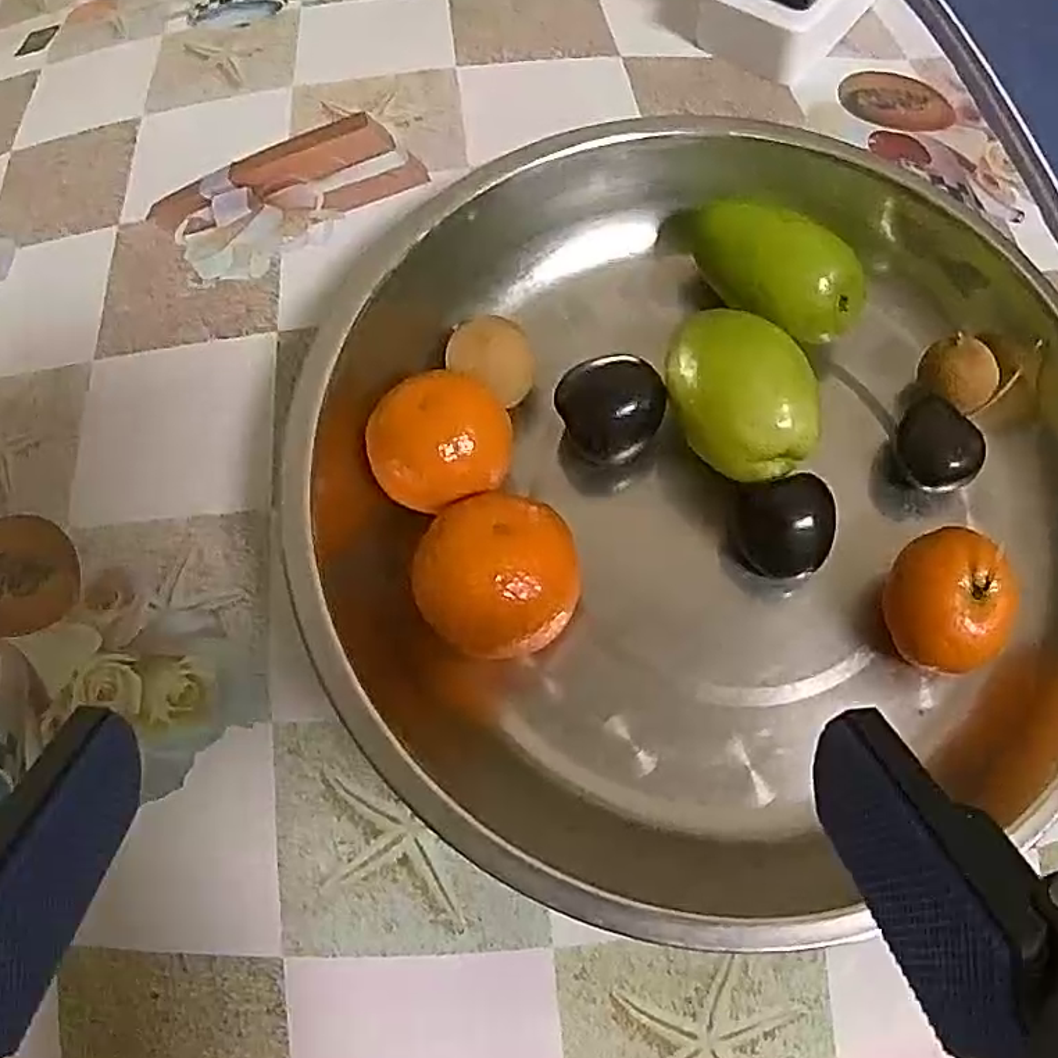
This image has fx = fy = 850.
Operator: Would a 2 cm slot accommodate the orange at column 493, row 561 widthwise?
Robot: no
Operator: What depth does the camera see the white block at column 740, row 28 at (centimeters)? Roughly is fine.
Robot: The camera is 29 cm from the white block at column 740, row 28.
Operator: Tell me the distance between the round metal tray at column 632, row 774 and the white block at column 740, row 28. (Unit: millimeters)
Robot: About 277 mm.
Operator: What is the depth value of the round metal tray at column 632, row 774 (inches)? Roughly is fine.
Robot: That's 8 in.
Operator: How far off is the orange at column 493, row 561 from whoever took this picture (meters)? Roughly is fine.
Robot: The depth is 0.19 m.
